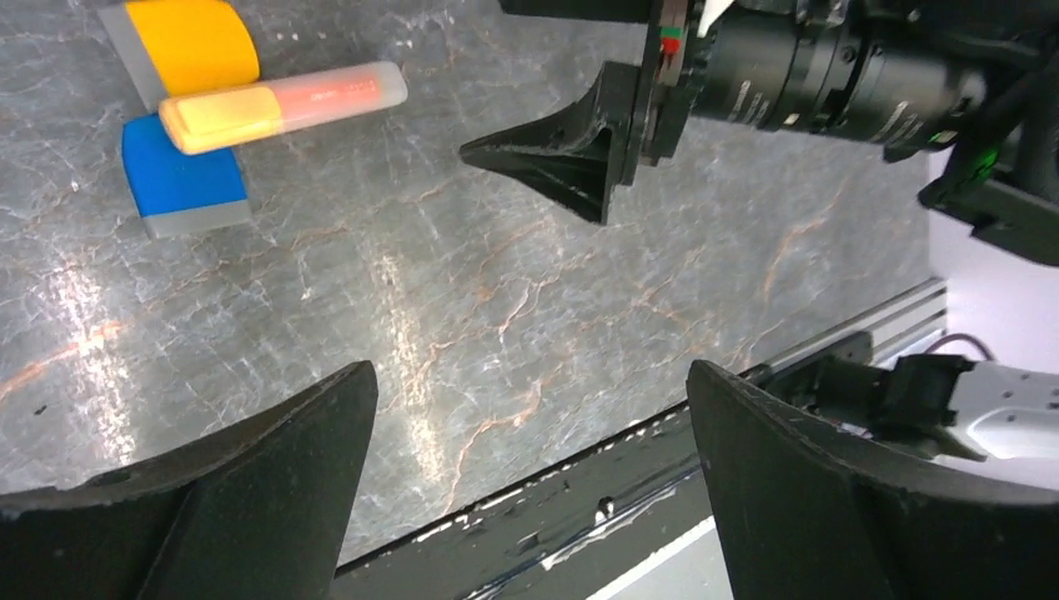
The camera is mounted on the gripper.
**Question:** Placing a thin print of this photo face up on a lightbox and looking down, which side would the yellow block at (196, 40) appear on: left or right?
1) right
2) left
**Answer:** 2

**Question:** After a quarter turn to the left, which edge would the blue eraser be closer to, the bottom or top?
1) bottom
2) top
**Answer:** 1

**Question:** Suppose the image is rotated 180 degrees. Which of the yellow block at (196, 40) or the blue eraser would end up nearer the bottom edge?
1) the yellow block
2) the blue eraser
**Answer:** 1

